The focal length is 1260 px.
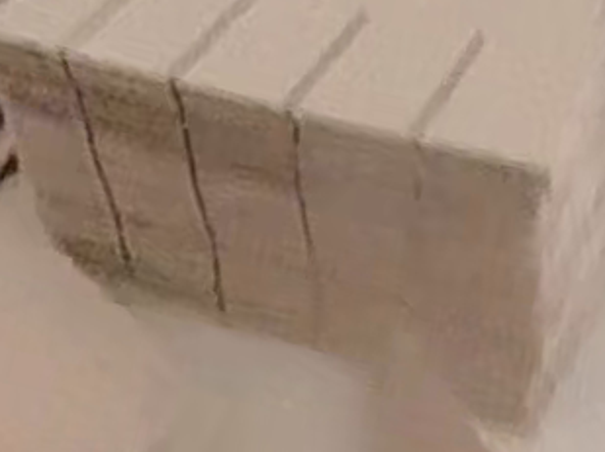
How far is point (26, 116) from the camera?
26.15 inches

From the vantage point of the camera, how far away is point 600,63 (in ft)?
1.88

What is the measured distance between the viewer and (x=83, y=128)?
0.64 metres

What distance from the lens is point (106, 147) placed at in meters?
0.64

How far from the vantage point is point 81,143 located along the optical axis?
65.5 cm

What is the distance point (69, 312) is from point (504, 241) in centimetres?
25.9

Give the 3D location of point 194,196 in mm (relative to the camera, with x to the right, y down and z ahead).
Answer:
(-53, -15, 631)

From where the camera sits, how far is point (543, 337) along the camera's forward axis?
0.57 m

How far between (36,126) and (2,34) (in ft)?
0.26

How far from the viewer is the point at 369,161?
558mm

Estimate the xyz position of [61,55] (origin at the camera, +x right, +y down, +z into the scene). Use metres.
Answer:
(-0.113, -0.080, 0.592)

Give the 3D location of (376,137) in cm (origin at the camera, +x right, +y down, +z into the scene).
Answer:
(3.2, -3.8, 54.7)

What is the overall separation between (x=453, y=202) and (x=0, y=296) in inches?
10.80

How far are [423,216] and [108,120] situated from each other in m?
0.17

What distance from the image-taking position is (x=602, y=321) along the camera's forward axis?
0.66m

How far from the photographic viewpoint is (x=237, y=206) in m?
0.62

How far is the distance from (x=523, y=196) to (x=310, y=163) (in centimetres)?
10.5
